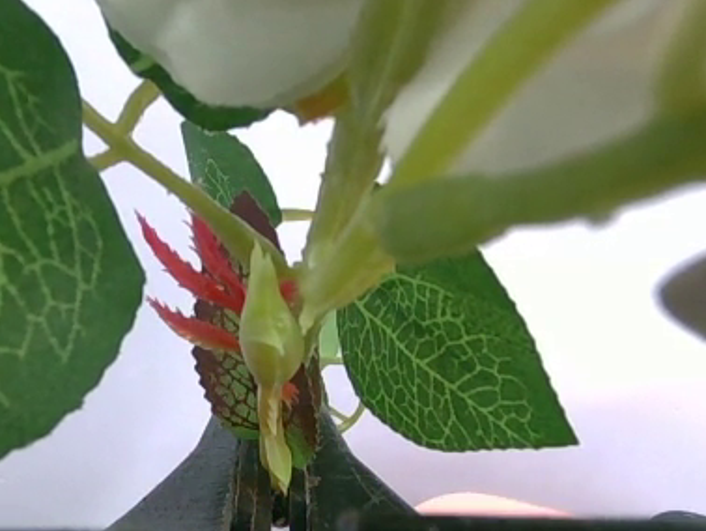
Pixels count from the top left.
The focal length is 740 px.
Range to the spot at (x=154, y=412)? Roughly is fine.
Approx. 52 cm.
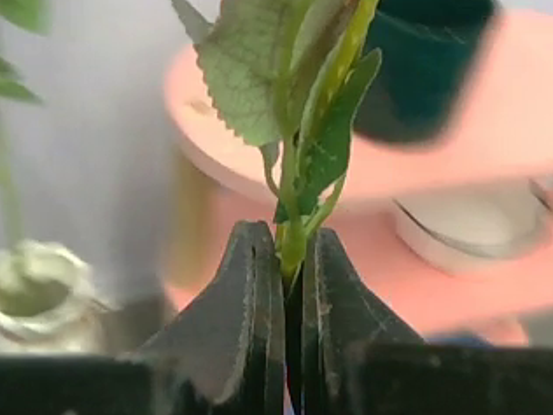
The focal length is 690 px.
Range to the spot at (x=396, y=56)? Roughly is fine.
Approx. 37 cm.
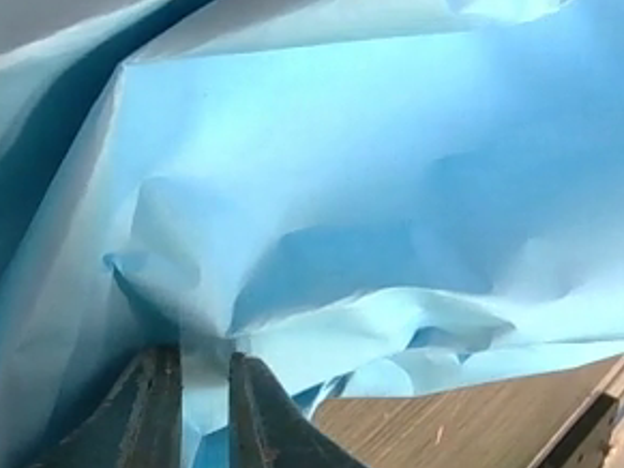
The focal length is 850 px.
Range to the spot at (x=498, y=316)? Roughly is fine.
Approx. 16 cm.
